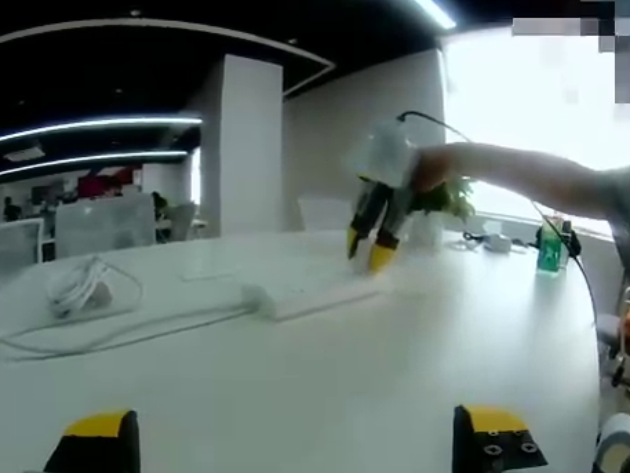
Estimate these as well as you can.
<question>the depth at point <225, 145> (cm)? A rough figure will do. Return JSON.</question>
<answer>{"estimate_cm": 275}</answer>
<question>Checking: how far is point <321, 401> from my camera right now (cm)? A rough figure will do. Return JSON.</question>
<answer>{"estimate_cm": 17}</answer>
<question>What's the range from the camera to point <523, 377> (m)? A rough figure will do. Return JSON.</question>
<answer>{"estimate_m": 0.19}</answer>
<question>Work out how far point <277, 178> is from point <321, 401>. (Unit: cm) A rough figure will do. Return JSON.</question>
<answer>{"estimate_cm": 306}</answer>
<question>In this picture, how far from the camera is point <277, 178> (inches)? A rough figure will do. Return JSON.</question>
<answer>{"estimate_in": 123}</answer>
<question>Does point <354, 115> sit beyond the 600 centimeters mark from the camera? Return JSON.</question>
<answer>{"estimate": false}</answer>
